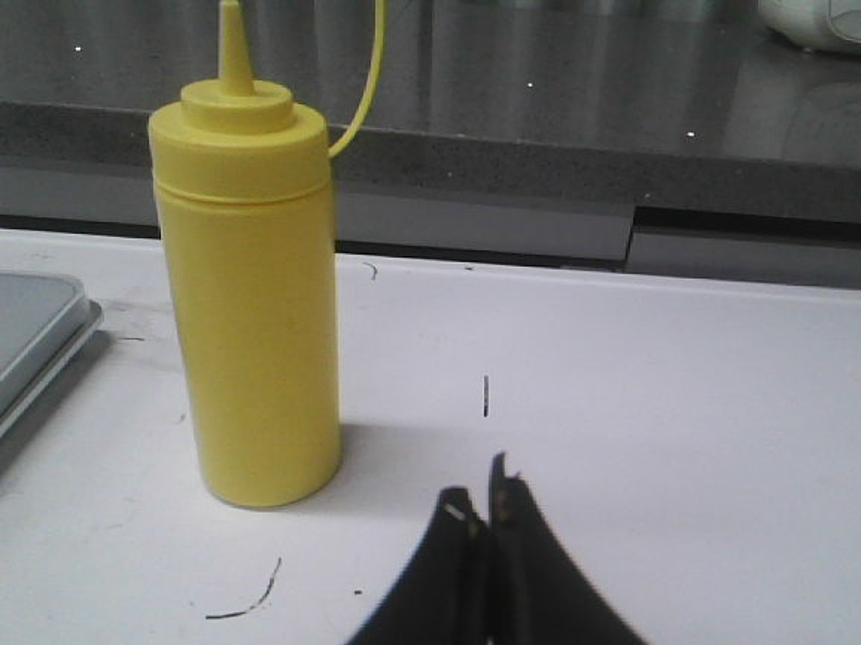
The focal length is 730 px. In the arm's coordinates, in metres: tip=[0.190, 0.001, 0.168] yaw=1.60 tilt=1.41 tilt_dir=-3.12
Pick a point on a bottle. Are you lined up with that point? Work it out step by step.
Bottle: at (251, 306)
Going straight down, the gripper lands: below the image
Gap right in the image ≈ -0.083 m
Gap up in the image ≈ 0.152 m
Image right, in the arm's axes = (cos(yaw), sin(yaw)) = (cos(1.60), sin(1.60)) = (-0.029, 1.000)
Image up, in the arm's axes = (-sin(yaw), cos(yaw)) = (-1.000, -0.029)
Move = gap right * image right + gap up * image up = -0.083 * (-0.029, 1.000) + 0.152 * (-1.000, -0.029) = (-0.150, -0.087) m
New position = tip + move = (0.190, 0.001) + (-0.150, -0.087) = (0.040, -0.086) m
Length of the move = sqrt((-0.150)^2 + (-0.087)^2) = 0.173 m
Lined up (within 0.02 m)? 0.173 >= 0.02, so no
